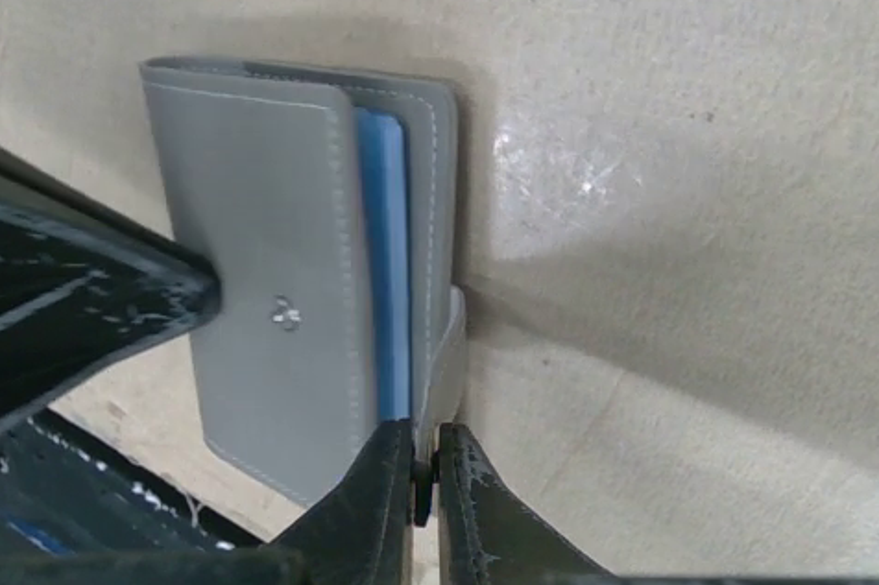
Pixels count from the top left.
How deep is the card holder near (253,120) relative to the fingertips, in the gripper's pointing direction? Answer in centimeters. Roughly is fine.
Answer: Measured along the approach axis, the fingertips are short of the card holder near (253,120) by 5 centimeters.
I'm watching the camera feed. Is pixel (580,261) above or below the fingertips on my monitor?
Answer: In the 2D image, pixel (580,261) is above the fingertips.
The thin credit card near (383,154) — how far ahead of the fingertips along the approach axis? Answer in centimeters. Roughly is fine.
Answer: The forward offset of the thin credit card near (383,154) from the gripper's fingertips along the gripper's axis is 5 centimeters.
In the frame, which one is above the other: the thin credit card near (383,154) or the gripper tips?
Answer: The thin credit card near (383,154) appears above the gripper tips in the frame.
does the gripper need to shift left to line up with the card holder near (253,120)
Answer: yes
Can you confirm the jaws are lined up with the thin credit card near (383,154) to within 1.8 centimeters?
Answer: no
